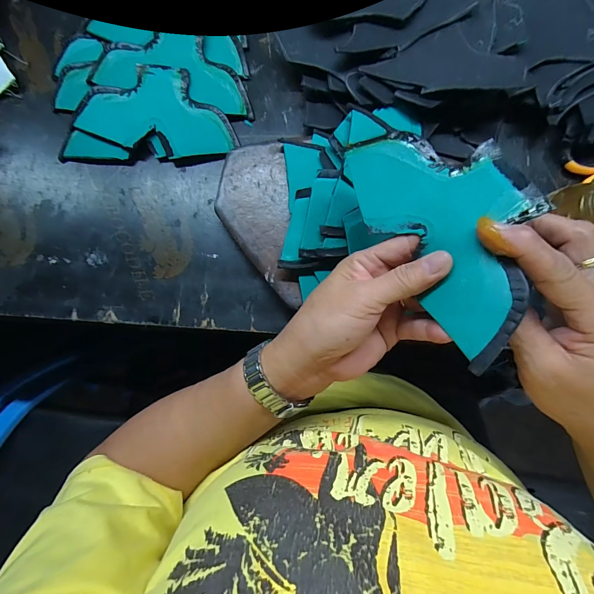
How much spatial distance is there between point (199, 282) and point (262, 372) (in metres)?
0.148

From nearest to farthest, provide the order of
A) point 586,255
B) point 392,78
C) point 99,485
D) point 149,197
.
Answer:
1. point 586,255
2. point 99,485
3. point 392,78
4. point 149,197

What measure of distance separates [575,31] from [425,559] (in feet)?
1.576

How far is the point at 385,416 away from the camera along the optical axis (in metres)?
0.284

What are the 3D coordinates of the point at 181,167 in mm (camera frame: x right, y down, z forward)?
(-124, -138, 351)

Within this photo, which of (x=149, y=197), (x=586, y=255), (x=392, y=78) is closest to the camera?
(x=586, y=255)

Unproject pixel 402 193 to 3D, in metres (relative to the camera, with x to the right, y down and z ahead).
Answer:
(0.071, -0.069, 0.221)

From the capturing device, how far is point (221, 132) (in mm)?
340

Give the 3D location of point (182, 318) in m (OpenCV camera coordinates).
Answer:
(-0.115, 0.021, 0.331)

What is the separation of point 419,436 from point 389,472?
66 mm

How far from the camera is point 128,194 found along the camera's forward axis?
13.65 inches

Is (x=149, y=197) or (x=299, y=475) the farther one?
(x=149, y=197)

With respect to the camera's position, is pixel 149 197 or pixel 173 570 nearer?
pixel 173 570

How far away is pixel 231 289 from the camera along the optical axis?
0.337m

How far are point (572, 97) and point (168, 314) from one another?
1.483ft

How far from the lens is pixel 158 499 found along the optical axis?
0.781 feet

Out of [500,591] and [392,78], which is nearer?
[500,591]

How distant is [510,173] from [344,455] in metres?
0.201

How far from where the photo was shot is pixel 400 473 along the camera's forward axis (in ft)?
0.676

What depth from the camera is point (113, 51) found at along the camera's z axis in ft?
1.109

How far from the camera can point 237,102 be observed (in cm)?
34.5

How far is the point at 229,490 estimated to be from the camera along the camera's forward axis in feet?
0.645

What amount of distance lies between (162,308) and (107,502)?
16.8cm
